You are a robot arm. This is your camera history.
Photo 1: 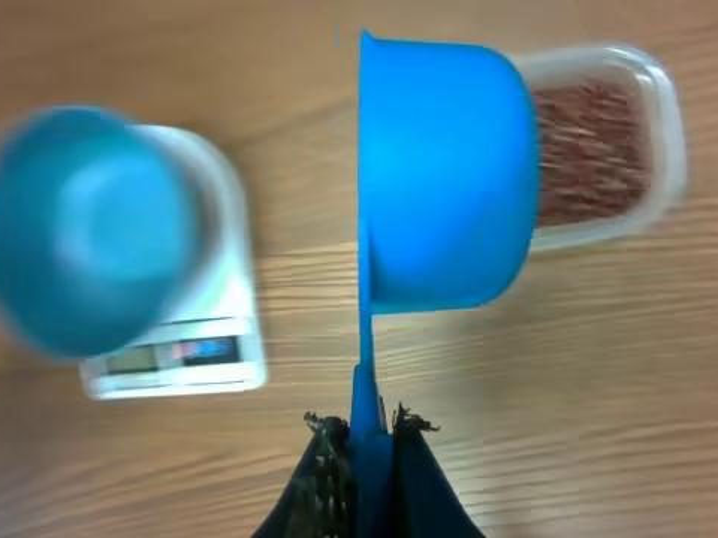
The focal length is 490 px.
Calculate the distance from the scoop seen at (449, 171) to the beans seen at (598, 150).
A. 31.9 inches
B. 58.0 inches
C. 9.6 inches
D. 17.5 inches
C.
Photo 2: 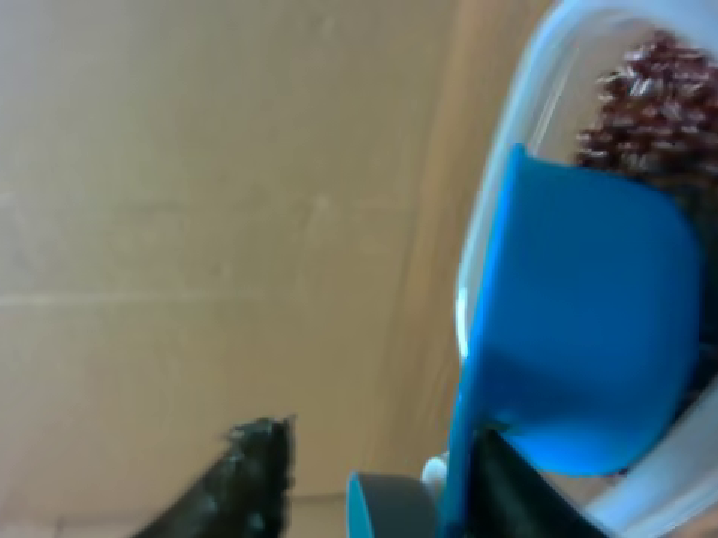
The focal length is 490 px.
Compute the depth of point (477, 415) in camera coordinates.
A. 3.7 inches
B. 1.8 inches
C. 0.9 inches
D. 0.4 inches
A.
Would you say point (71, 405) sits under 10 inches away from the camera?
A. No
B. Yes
A.
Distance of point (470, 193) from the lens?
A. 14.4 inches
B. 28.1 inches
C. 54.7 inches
A.
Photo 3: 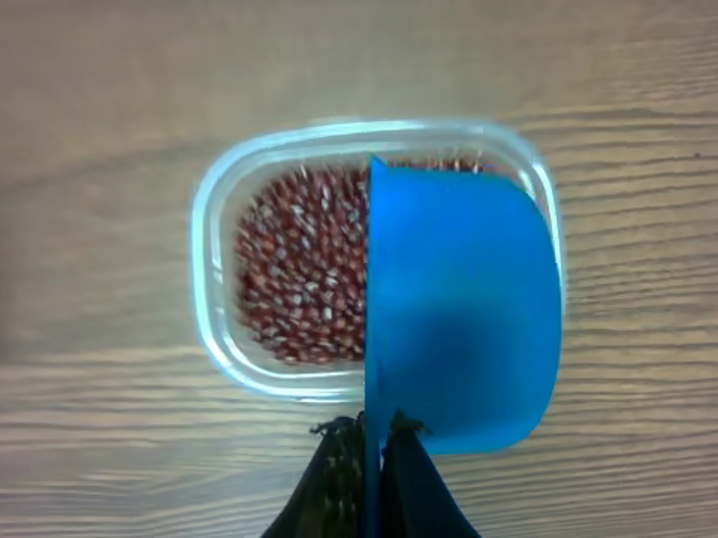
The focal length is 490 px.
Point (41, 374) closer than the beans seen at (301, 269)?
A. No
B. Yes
A.
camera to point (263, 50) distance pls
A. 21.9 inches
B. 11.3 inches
B.
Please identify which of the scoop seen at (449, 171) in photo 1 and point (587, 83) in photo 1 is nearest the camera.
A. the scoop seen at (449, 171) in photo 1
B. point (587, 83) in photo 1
A.
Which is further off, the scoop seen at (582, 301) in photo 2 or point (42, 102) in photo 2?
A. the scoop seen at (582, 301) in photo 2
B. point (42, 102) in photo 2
B.
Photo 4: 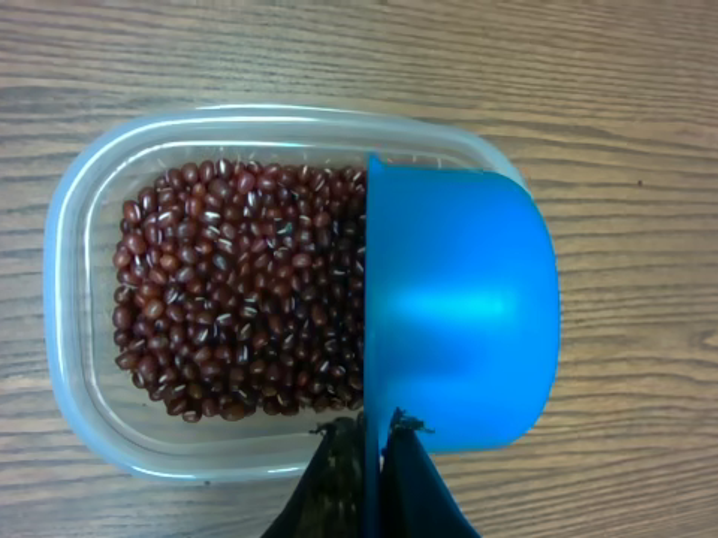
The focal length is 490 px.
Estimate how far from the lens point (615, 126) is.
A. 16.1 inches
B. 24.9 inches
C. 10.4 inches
C.
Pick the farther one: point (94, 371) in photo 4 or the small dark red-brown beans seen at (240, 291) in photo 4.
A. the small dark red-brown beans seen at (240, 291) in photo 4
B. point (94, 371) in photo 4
A.
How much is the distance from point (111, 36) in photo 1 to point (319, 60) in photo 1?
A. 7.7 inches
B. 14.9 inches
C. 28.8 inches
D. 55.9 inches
A.
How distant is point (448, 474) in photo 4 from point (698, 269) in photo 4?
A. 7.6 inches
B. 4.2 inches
A.
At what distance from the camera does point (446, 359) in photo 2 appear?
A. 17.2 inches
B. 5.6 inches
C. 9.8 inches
A.
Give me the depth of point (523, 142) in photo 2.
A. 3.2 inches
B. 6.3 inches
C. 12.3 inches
B.
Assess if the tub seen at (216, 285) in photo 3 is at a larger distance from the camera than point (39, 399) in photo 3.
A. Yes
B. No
B.
